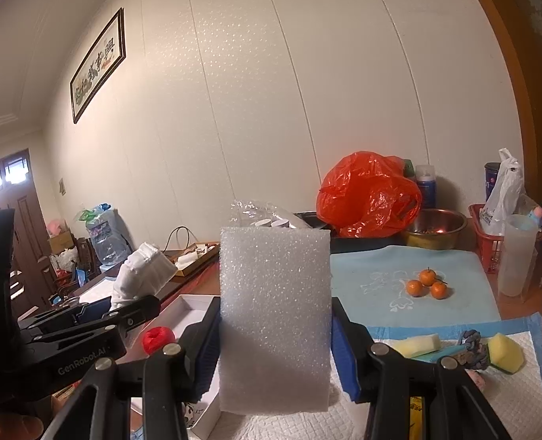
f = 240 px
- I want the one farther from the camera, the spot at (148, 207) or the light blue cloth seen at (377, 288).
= spot at (148, 207)
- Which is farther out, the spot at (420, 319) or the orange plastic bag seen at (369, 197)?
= orange plastic bag seen at (369, 197)
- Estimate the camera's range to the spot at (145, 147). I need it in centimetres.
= 123.6
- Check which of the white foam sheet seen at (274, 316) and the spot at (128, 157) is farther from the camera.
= spot at (128, 157)
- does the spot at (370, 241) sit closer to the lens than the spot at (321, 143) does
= yes
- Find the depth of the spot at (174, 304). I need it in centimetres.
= 53.2
